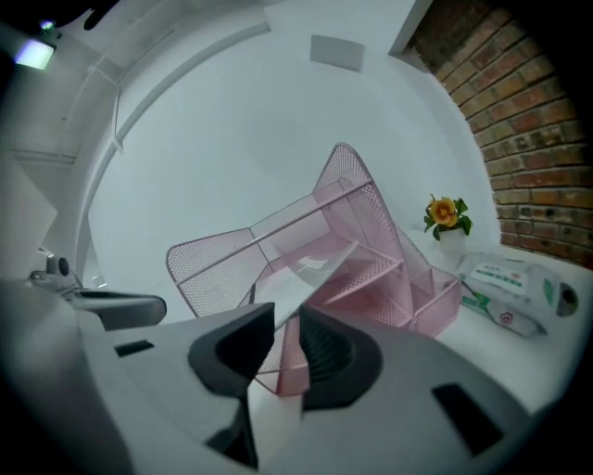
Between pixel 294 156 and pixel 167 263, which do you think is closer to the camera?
pixel 167 263

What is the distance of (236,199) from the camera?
0.477 metres

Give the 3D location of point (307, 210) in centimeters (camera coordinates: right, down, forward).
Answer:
(4.7, -8.6, 41.1)

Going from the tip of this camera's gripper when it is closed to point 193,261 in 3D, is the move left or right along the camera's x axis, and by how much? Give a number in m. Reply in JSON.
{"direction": "left", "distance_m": 0.133}

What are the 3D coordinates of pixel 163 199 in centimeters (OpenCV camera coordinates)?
(-59.1, -18.0, 50.2)

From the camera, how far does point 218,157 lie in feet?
1.506

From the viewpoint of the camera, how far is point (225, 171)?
465 millimetres

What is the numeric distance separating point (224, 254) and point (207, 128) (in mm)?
575

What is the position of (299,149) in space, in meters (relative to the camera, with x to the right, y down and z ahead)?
(0.029, -0.308, 0.436)

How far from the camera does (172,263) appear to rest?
0.139m

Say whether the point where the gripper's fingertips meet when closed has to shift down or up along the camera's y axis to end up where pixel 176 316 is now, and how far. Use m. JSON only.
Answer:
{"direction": "down", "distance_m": 0.391}

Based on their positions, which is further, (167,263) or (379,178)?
(379,178)

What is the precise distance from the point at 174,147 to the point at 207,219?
40.3 cm

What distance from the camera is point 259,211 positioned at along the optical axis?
47.7 cm

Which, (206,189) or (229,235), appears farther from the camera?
(206,189)

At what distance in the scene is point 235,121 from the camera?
0.434 meters

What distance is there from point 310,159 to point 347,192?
0.405 m

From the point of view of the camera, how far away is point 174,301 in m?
0.582

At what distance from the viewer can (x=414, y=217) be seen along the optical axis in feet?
1.404

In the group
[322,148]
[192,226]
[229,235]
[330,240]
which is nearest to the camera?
[229,235]

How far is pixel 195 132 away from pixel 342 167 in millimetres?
683

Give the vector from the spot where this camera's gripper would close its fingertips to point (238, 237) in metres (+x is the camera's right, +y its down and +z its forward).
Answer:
(-0.124, -0.055, 0.229)

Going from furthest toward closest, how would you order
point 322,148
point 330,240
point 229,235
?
1. point 322,148
2. point 330,240
3. point 229,235

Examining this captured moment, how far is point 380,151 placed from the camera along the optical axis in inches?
16.13

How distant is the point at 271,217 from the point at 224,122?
1.480 feet

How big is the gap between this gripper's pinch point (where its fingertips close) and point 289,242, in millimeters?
344

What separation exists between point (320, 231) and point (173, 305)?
0.844 meters
